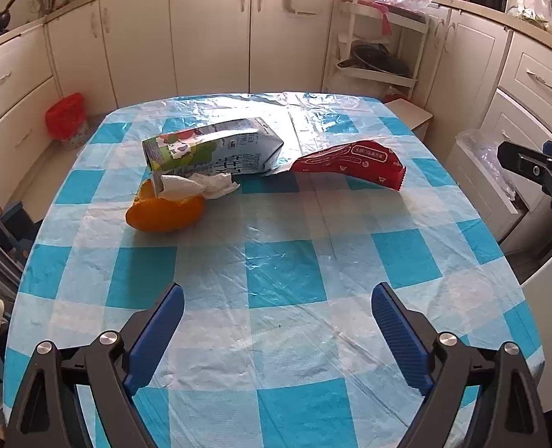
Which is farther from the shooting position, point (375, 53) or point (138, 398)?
point (375, 53)

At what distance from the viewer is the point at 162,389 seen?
0.123 metres

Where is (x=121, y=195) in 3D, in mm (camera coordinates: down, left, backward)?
(-28, 158, -227)

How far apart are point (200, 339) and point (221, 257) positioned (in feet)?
0.215

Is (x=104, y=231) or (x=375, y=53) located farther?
(x=375, y=53)

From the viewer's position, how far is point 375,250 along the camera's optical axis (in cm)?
20.2

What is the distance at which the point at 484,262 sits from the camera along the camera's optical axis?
19.0cm

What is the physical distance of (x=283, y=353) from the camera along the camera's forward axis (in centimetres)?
14.7

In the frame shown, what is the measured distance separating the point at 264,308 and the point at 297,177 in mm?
140

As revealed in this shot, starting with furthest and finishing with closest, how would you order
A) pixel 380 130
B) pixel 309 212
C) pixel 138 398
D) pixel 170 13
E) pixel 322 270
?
pixel 170 13
pixel 380 130
pixel 309 212
pixel 322 270
pixel 138 398

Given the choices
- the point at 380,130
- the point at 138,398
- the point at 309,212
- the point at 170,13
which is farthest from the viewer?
the point at 170,13

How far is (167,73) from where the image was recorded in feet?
3.305

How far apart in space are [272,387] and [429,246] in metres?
0.179

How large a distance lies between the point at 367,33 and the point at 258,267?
3.935 ft

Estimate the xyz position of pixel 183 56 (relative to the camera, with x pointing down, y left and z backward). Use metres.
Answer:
(-0.777, 0.431, -0.952)

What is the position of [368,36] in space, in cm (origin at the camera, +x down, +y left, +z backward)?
(-85.0, -42.2, -87.8)

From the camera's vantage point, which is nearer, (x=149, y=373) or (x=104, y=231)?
(x=149, y=373)

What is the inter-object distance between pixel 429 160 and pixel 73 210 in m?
0.436

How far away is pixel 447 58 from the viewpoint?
0.653 m

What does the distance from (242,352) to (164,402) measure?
6.2cm

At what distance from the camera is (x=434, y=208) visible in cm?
23.8

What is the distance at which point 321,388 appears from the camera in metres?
0.132

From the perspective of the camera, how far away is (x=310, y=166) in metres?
0.231
